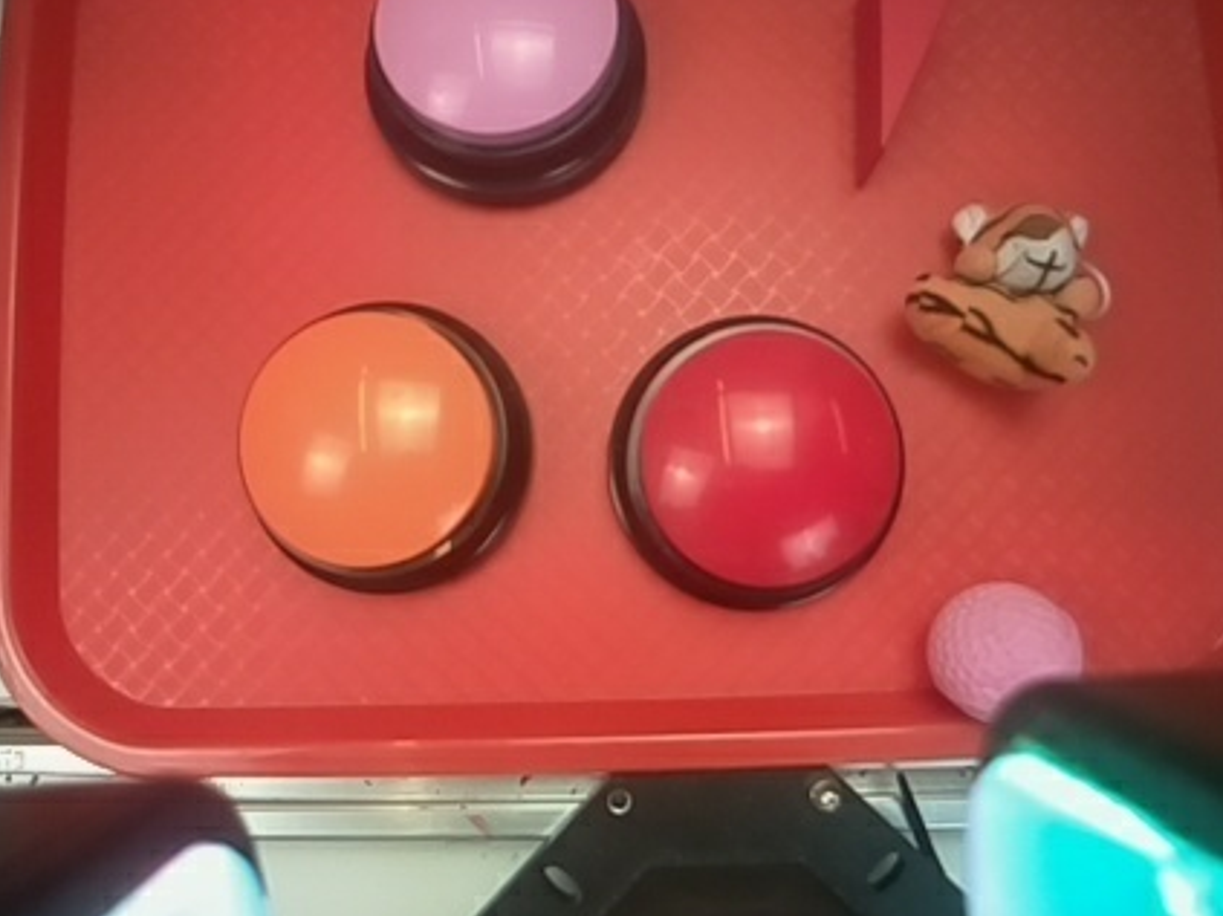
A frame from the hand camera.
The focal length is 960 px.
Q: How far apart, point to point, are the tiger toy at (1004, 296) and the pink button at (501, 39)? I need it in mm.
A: 164 mm.
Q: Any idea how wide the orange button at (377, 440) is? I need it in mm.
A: 81 mm.
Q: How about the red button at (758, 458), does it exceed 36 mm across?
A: Yes.
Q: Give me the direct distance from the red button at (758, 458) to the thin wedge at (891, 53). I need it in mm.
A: 126 mm.
